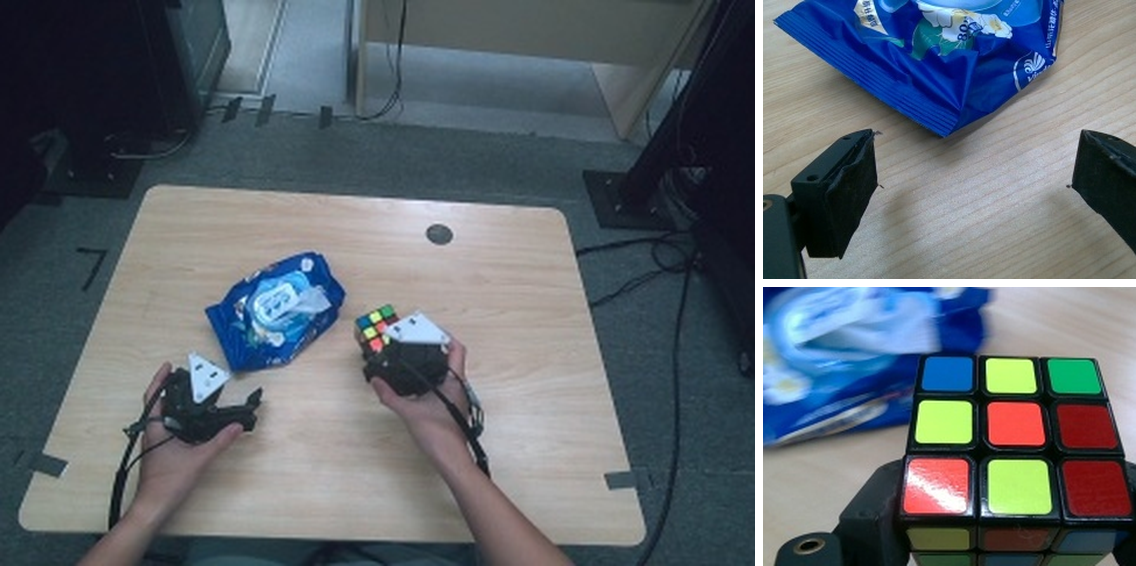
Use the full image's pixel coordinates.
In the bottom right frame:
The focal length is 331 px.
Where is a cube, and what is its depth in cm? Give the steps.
Location: (1014, 431)
Opposite edges: (904, 469), (1123, 469)
Span in the image = 1123 - 904 = 219 px
Real span ~ 5.2 cm
Distance = focal length * real span / span in the image = 331 * 5.2 / 219 = 7.9 cm
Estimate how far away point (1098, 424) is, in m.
0.086
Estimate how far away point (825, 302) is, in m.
0.212
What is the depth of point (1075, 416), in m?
0.087
